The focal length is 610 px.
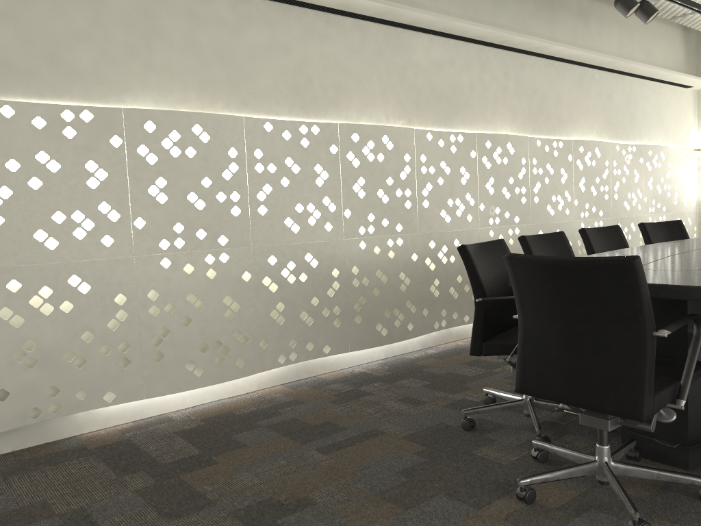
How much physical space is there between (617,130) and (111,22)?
4.42 m

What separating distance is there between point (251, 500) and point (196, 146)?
1.65 m

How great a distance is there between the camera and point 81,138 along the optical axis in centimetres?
256

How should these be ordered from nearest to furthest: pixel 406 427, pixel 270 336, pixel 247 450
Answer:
pixel 247 450
pixel 406 427
pixel 270 336

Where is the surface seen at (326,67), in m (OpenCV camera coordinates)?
(-0.14, -1.10, 3.40)

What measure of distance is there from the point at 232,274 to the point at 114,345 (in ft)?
2.12

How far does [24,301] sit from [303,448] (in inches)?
49.5

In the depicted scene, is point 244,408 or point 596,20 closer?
point 244,408

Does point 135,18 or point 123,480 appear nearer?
point 123,480

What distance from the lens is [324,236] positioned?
3.34 metres

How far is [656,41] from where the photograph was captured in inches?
230

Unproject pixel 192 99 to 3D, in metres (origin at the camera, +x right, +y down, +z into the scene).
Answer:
(-0.76, -0.78, 2.92)

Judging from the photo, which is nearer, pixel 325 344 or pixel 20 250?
pixel 20 250

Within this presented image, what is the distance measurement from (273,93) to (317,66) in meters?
0.34

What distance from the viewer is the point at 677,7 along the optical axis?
5075 mm

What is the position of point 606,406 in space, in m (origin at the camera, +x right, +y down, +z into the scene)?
(0.71, 0.40, 1.68)

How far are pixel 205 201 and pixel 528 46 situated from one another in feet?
8.86

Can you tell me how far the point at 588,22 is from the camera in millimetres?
5077

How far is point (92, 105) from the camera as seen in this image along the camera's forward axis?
2631 mm

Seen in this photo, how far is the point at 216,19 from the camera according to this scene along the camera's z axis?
298 cm

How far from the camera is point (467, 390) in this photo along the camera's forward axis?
3.02 m

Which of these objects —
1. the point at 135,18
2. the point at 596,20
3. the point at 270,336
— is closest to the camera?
the point at 135,18

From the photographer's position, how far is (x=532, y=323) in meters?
1.87
